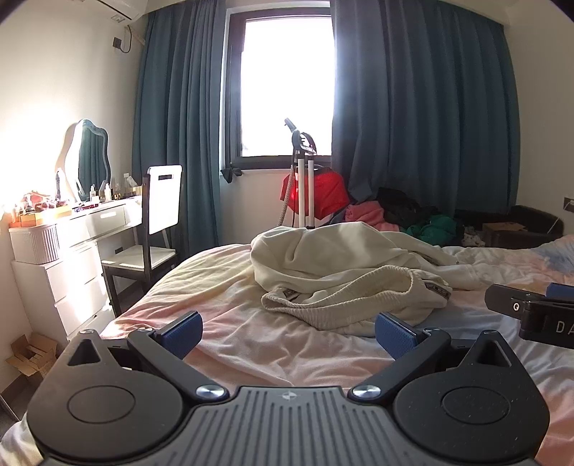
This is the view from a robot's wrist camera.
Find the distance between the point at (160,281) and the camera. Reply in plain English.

About 24.7 inches from the camera.

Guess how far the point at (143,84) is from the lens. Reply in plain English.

63.9 inches.

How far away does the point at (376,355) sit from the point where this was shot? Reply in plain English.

Somewhere near 14.4 inches.

